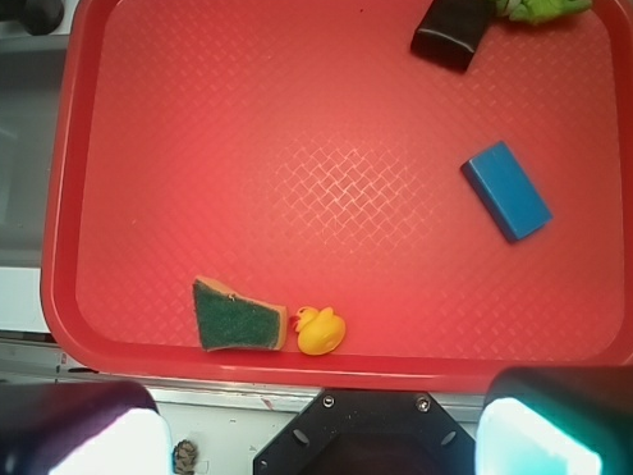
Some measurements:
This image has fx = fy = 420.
Find the depth of the black block at (453,27). Report lengths in cm. Tell me briefly.
Maybe 28.5 centimeters.
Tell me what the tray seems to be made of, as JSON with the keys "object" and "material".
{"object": "tray", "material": "plastic"}
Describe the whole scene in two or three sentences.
A red tray with a textured surface holds a few small objects, seen from above. A sponge piece and a yellow toy duck sit near the bottom edge, a blue block is on the right, and a black block and a bright green object are near the top right. Parts of a dark gripper show along the bottom of the photo.
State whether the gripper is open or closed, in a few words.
The gripper is open.
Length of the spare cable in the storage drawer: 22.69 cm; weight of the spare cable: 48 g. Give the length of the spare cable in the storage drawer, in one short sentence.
The spare cable is 22.69 cm long.
